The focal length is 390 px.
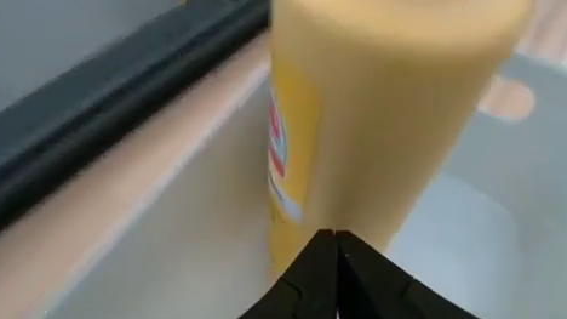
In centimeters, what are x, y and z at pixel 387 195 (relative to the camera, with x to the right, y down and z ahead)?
(2.8, 1.0, 10.3)

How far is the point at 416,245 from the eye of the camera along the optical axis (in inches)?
7.39

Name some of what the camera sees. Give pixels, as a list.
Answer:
- yellow bottle (381, 95)

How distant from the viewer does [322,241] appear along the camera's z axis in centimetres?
9.5

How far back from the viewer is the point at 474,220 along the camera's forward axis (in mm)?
199

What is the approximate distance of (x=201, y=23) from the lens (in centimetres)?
26.3

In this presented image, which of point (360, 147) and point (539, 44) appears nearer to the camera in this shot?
point (360, 147)

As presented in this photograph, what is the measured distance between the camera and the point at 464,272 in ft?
0.59

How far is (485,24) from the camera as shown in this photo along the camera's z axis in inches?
2.64

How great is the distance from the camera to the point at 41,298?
6.49 inches

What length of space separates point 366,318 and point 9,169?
18.7 cm

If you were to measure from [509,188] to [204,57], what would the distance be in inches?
7.41

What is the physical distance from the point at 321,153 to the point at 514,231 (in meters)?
0.16

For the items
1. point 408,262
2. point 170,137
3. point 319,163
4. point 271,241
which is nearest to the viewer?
point 319,163

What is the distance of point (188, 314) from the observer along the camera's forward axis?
0.529ft

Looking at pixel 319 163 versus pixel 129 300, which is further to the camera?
pixel 129 300

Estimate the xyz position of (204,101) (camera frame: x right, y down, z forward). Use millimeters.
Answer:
(-47, -34, 238)

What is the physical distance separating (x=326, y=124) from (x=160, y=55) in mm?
185
